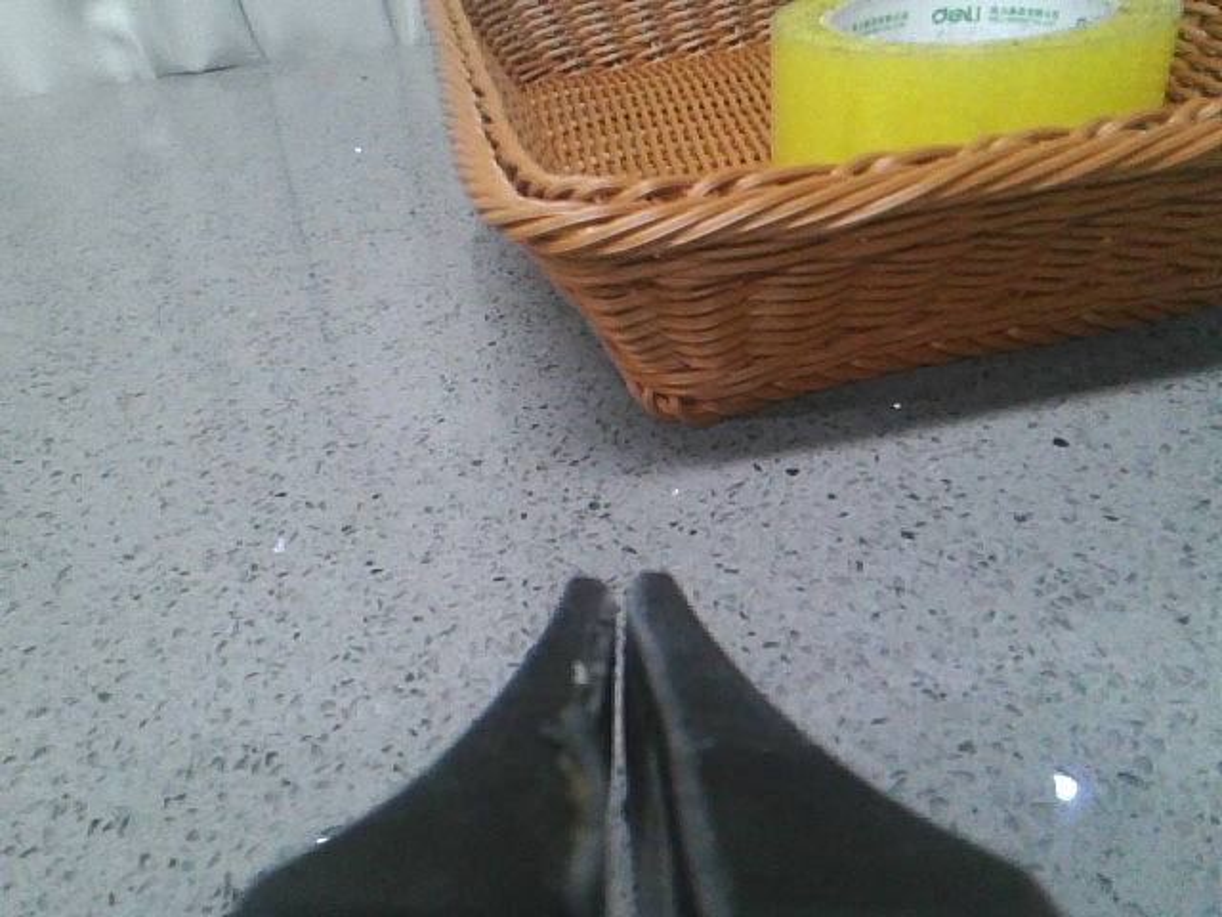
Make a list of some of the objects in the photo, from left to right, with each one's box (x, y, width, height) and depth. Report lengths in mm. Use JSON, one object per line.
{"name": "brown wicker basket", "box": [428, 0, 794, 424], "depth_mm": 364}
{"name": "yellow tape roll", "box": [771, 0, 409, 164], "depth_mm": 247}

